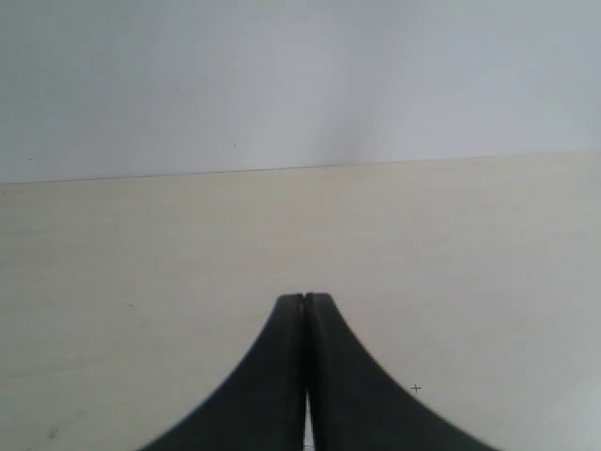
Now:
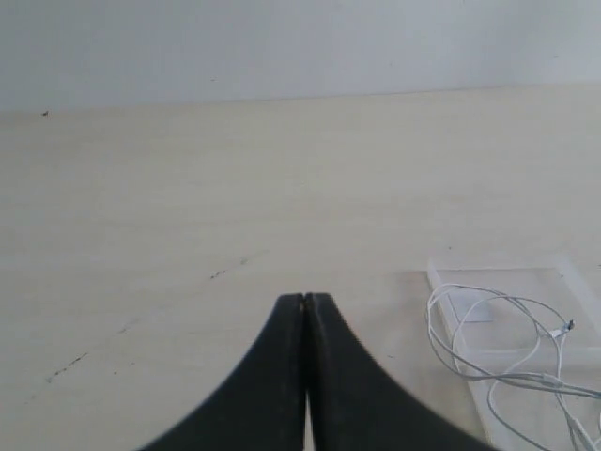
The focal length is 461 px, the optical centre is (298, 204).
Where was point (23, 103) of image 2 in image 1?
out of view
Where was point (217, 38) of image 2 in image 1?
[33, 118]
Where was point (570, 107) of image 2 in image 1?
[395, 193]
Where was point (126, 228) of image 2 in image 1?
out of view
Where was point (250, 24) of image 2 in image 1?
[74, 106]
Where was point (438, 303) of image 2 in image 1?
out of view
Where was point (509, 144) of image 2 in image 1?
[343, 240]
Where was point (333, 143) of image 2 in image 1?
[172, 242]
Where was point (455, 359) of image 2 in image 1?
out of view
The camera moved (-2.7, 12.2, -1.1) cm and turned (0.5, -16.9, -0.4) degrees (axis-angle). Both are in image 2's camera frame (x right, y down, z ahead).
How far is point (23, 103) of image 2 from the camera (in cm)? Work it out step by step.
Same point in image 1: out of view, so can't triangulate
Depth by eye ~ 62.9 cm
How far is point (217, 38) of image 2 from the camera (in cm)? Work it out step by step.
Same point in image 1: (33, 118)
Lens distortion: small
With the camera's turn undone = (33, 118) rotated by (-0.5, 16.9, 0.4) degrees = (192, 130)
Parallax in y = 130 - 38 = 92 px
Pixels from centre = 130 - 204 = -74 px
Depth = (focal length * move down - pixels from centre * move ahead) / parallax = (461 * 12.2 - (-74) * (-1.1)) / 92 = (5624.2 - 81.4) / 92 = 5542.8 / 92 = 60.2 cm
